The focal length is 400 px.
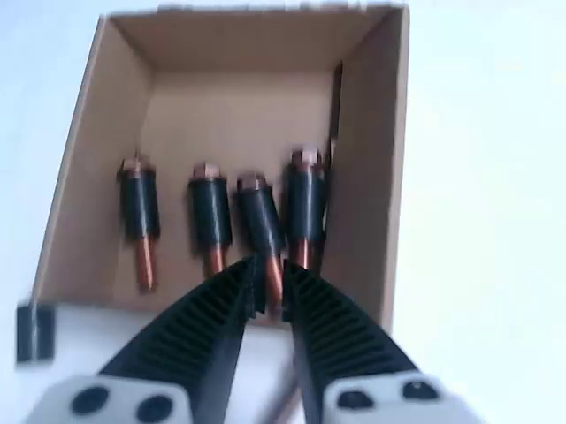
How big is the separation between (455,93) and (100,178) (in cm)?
19.9

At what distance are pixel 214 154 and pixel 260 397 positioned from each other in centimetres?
13.2

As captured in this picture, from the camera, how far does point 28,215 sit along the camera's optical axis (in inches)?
9.60

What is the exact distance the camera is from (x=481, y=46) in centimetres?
22.5

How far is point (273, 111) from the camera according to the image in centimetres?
23.4

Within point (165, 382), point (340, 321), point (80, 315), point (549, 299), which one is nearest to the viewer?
point (165, 382)

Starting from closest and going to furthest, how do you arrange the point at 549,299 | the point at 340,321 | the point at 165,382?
the point at 165,382, the point at 340,321, the point at 549,299

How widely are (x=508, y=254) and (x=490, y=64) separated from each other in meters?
0.106

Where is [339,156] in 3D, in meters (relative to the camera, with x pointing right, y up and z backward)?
(0.025, 0.029, -0.206)

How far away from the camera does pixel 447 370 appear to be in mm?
182

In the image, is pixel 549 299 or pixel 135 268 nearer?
pixel 549 299

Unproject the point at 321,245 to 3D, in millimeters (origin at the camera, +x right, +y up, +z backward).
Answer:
(15, -17, -200)

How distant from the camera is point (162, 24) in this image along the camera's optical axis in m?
0.209

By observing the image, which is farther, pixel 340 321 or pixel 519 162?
pixel 519 162

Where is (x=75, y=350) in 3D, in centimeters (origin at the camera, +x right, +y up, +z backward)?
(-11.6, -7.4, -21.5)

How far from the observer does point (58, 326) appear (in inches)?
8.66

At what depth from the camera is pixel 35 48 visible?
288 mm

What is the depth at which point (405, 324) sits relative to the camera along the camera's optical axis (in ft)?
0.624

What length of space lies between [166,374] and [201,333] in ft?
0.046

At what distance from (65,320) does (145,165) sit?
0.096m

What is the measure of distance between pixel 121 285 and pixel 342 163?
13.7 cm

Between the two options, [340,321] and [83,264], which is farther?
[83,264]

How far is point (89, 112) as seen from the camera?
0.671 feet
